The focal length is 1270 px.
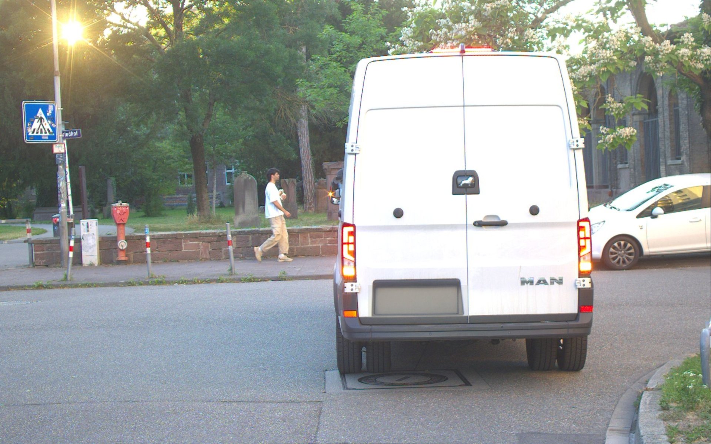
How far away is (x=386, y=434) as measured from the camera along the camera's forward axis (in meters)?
8.20

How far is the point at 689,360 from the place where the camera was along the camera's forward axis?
1136cm

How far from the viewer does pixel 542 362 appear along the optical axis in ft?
34.1

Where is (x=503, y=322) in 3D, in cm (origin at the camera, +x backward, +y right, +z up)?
(-945, 112, -78)

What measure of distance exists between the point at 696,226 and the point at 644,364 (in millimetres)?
11280

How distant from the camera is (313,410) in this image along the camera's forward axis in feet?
29.9

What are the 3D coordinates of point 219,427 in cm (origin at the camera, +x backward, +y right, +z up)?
(-833, -88, -137)

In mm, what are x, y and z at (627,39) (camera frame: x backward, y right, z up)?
(-22084, 4781, 3089)

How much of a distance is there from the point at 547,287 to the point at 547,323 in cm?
27

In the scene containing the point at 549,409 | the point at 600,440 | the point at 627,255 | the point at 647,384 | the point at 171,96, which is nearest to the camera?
the point at 600,440

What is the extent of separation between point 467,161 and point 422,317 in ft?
3.91

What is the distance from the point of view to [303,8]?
143ft

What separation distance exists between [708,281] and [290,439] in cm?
1158

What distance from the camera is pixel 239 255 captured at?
1021 inches

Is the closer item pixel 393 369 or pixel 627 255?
pixel 393 369

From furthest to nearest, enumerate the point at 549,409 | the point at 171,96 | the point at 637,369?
the point at 171,96 > the point at 637,369 > the point at 549,409

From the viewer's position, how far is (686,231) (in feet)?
71.3

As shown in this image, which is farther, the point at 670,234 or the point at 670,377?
the point at 670,234

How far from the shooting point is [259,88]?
4088 centimetres

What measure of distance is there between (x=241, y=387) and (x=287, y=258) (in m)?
15.7

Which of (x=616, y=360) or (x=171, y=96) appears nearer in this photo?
(x=616, y=360)

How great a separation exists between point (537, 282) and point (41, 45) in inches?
1335

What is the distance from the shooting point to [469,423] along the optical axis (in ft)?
28.2
